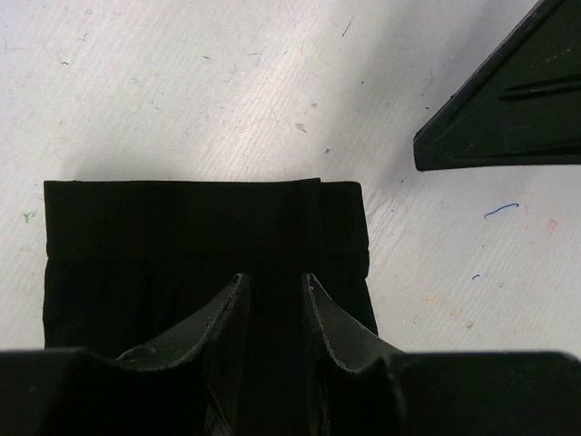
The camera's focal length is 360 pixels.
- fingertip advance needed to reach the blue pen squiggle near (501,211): 7 cm
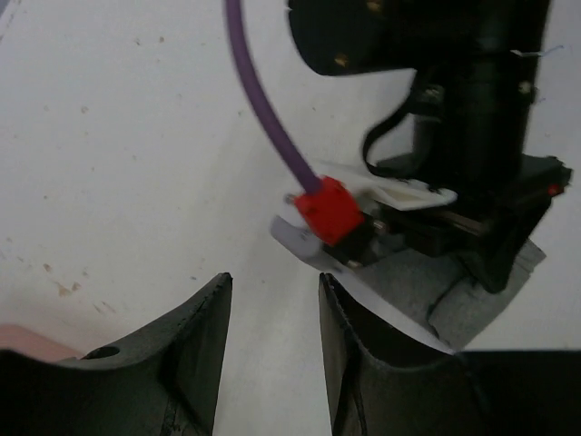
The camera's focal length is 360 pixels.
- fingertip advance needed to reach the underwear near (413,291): 6 cm
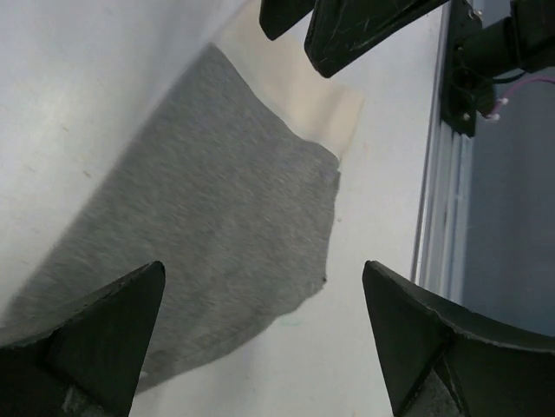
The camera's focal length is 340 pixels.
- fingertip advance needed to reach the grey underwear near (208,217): 7 cm
